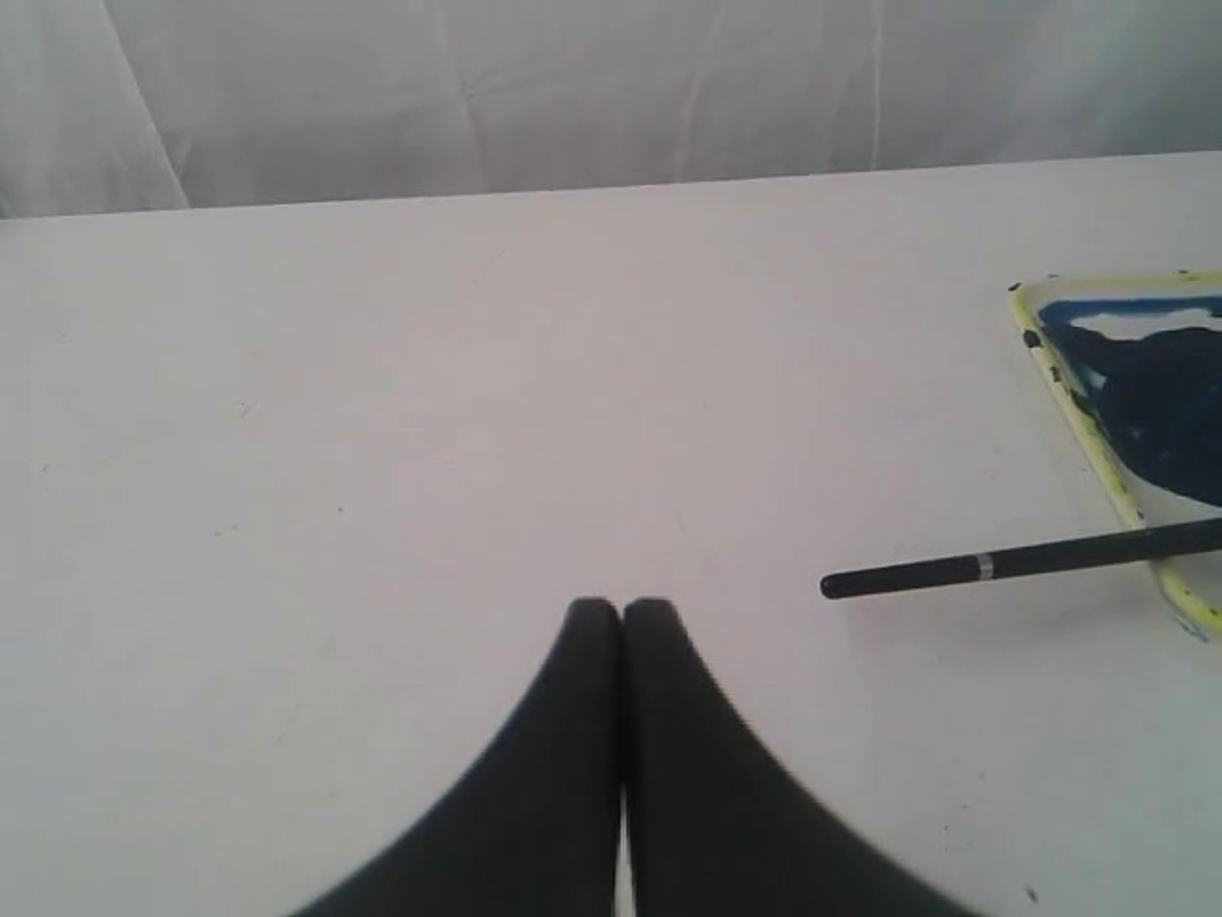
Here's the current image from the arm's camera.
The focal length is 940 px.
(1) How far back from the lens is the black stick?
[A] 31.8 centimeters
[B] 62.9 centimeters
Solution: A
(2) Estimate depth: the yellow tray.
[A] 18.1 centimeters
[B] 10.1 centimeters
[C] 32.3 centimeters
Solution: C
